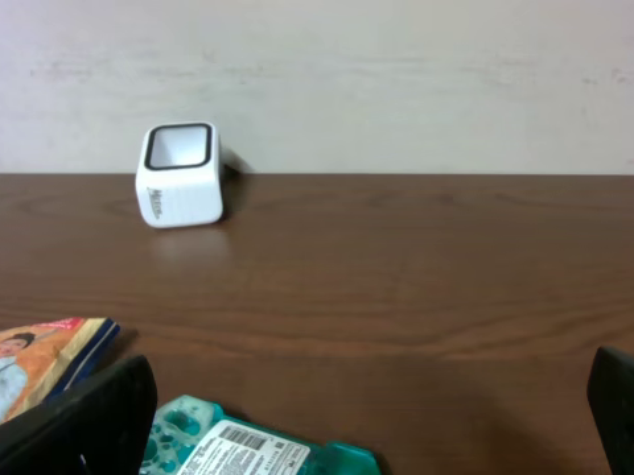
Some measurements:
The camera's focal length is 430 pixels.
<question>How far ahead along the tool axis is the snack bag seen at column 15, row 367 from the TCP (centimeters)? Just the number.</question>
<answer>11.7</answer>
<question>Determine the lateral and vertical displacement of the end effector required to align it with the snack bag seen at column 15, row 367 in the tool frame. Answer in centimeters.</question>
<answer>20.2 left / 9.9 down</answer>
